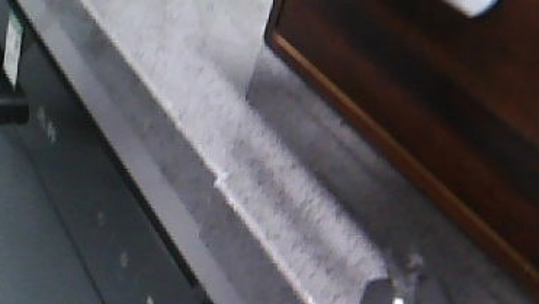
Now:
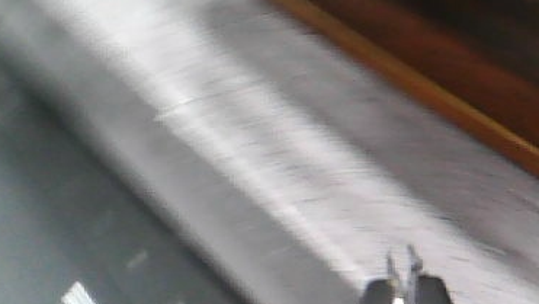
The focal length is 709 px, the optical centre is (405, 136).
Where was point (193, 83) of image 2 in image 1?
[243, 156]
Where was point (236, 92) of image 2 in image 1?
[279, 173]
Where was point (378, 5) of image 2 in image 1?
[423, 118]
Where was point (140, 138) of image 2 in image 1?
[180, 198]
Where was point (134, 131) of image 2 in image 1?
[176, 190]
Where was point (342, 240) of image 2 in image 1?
out of view
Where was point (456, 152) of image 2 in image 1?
[470, 273]
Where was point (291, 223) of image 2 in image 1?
out of view
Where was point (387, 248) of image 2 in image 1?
out of view
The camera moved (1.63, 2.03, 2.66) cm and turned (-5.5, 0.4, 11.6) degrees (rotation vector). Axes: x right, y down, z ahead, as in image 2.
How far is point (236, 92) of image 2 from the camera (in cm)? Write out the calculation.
In image 1: (279, 173)
Lens distortion: small
Corrected for the turn = (279, 173) rotated by (5.5, -0.4, -11.6) degrees = (277, 130)
Disparity in x = 277 - 236 = 41 px
Pixels from centre = 277 - 405 = -128 px
Depth = (focal length * move right - pixels from centre * move ahead) / disparity = (709 * 1.63 - (-128) * 2.66) / 41 = (1155.67 - (-340.48)) / 41 = 1496.15 / 41 = 36.5 cm
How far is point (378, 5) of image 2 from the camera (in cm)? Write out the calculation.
In image 1: (423, 118)
Lens distortion: small
Corrected for the turn = (423, 118) rotated by (5.5, -0.4, -11.6) degrees = (407, 47)
Disparity in y = 47 - 5 = 42 px
Pixels from centre = 47 - 136 = -89 px
Depth = (focal length * move down - pixels from centre * move ahead) / disparity = (709 * 2.03 - (-89) * 2.66) / 42 = (1439.27 - (-236.74)) / 42 = 1676.01 / 42 = 39.9 cm
